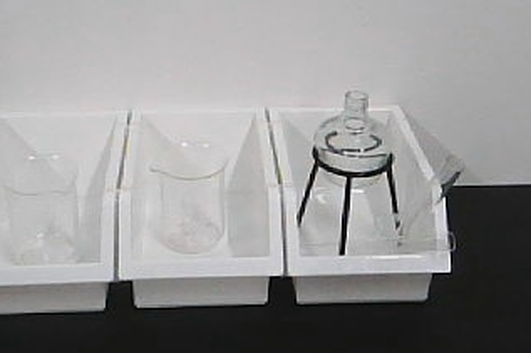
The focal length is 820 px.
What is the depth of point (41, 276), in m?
0.758
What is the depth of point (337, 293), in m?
0.801
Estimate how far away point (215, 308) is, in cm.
80.1
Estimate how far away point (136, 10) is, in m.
0.901
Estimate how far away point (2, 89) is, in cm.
92.6
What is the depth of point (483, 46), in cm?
93.7
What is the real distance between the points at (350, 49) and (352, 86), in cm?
4.6
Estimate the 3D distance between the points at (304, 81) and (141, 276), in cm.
30.7
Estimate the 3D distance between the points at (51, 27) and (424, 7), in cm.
41.2
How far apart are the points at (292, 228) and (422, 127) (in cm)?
27.1
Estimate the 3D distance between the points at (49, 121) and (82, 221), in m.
0.120
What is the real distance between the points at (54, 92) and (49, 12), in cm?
9.7
